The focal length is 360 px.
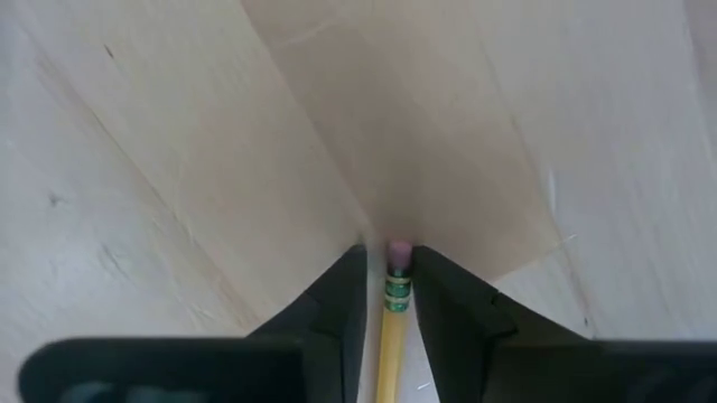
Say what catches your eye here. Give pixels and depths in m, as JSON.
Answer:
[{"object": "yellow pencil", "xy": [391, 326], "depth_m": 0.111}]

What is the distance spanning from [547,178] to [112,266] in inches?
5.02

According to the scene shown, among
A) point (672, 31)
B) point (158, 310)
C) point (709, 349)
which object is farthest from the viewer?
point (158, 310)

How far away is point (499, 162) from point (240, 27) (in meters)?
0.075

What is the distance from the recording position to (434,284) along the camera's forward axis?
3.11 inches

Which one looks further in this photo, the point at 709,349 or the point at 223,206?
the point at 223,206

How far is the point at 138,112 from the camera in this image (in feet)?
0.304

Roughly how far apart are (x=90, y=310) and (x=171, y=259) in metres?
0.032

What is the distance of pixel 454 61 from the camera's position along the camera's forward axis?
91 mm

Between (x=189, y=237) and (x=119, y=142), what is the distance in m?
0.031

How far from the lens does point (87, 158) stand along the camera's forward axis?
0.314ft

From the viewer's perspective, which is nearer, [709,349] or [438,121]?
[709,349]

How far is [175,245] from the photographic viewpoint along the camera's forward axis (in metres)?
0.104

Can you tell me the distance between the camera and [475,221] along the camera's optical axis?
104 mm

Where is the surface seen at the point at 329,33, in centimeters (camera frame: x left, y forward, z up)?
(0.7, 8.8, 4.1)

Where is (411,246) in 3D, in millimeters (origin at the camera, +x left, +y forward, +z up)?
(-16, 105, -13)

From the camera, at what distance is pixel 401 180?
100mm

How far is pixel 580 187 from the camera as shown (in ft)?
0.333
